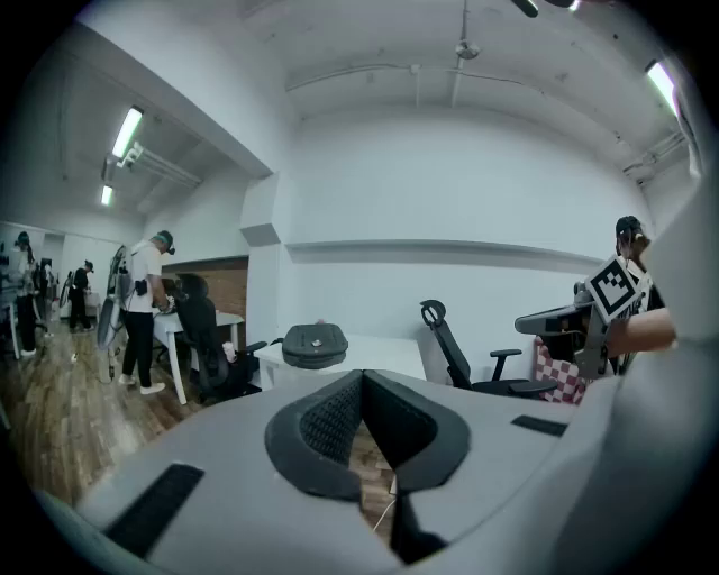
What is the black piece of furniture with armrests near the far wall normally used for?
It is an office chair, normally used for sitting on while working at a desk.
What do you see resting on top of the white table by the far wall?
A dark bag is resting on top of the white table.
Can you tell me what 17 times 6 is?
17 times 6 is 102.
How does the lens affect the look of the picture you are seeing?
The wide fisheye lens bends straight lines and leaves the corners of the picture black.
Work out how far the spot at pixel 287,207 is from the camera's viewpoint. In m, please. Answer in a sentence.
I'd estimate 1.38 metres.
If I drew a straight line from the spot at pixel 420,276 to the bag at 315,344, how long would it be, in m? Tell me briefly.
Around 0.93 metres.
